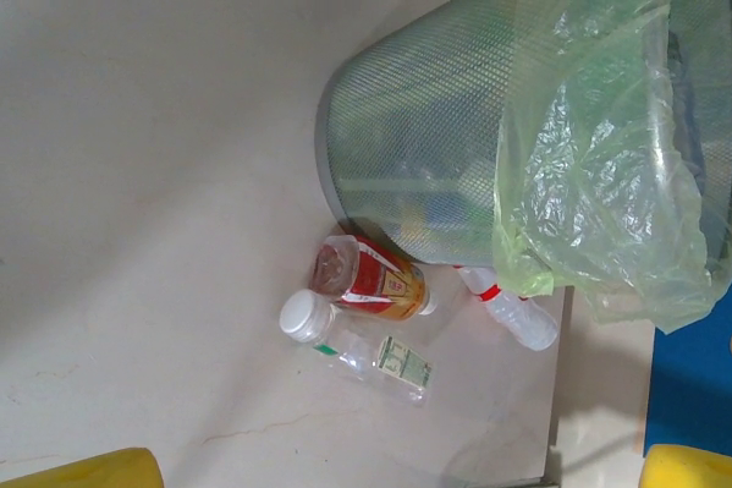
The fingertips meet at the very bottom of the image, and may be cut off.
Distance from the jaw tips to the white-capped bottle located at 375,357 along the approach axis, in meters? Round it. 0.27 m
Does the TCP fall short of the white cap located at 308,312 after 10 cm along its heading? Yes
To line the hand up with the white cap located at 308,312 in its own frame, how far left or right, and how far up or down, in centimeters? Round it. Left by 7 cm, then down by 10 cm
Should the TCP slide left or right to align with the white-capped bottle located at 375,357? Left
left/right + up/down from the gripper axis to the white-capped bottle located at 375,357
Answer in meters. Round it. Left by 0.02 m, then down by 0.15 m
